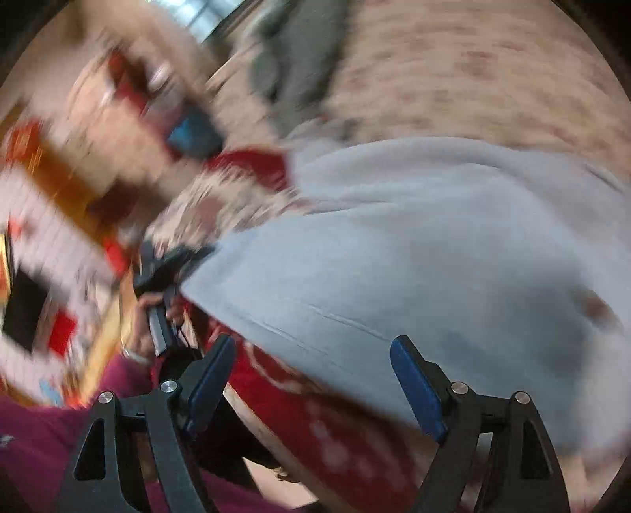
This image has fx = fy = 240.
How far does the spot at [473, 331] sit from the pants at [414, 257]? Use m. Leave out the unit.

0.101

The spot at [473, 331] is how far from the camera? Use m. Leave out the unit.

0.154

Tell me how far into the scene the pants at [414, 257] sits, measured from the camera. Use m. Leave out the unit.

0.231

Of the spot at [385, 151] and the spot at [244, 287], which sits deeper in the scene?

spot at [244, 287]

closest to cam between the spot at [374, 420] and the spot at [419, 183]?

spot at [374, 420]

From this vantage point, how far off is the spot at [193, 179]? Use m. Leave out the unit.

1.358

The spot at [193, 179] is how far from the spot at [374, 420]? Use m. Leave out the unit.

1.612

